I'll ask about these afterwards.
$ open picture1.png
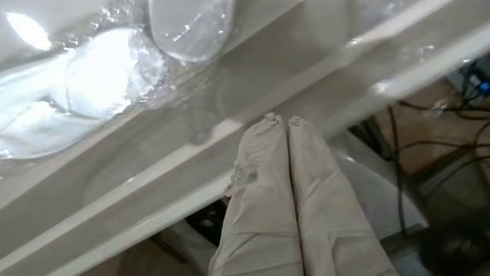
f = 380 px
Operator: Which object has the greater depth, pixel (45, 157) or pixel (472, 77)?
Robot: pixel (472, 77)
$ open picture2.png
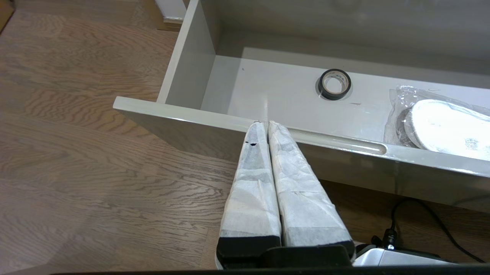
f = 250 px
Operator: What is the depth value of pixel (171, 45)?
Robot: 1077 millimetres
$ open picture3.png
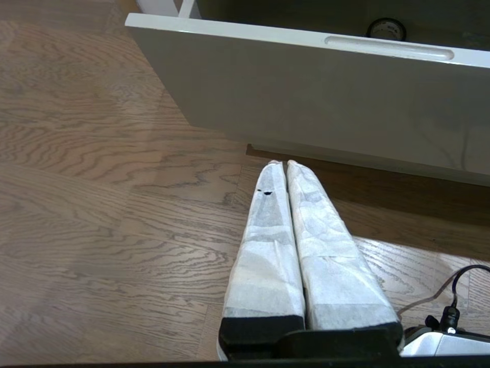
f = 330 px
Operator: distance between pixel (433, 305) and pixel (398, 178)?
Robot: 327 millimetres
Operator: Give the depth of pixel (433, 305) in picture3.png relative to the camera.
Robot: 782 millimetres
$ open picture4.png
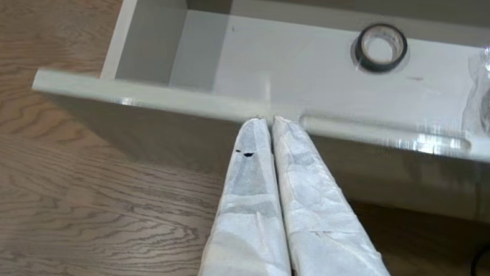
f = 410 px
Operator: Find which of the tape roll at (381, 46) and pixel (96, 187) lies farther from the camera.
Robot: pixel (96, 187)
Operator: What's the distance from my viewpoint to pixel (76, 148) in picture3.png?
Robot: 1043 millimetres
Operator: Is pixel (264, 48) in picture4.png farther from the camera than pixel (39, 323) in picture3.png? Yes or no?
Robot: no
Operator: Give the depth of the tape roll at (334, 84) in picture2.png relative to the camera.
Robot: 530 millimetres
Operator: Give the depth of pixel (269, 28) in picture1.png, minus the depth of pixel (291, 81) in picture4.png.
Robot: -111 millimetres
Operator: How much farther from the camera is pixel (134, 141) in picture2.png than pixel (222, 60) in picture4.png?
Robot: 407 millimetres
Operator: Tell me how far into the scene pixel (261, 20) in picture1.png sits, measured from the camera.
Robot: 432 millimetres
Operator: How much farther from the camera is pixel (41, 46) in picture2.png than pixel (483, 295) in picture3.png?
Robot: 408 millimetres
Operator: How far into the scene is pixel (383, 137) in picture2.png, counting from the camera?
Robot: 491 millimetres
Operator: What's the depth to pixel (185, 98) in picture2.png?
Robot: 461 millimetres
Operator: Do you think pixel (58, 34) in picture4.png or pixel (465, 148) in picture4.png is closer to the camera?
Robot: pixel (465, 148) in picture4.png
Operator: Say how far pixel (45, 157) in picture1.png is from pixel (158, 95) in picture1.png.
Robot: 188 millimetres
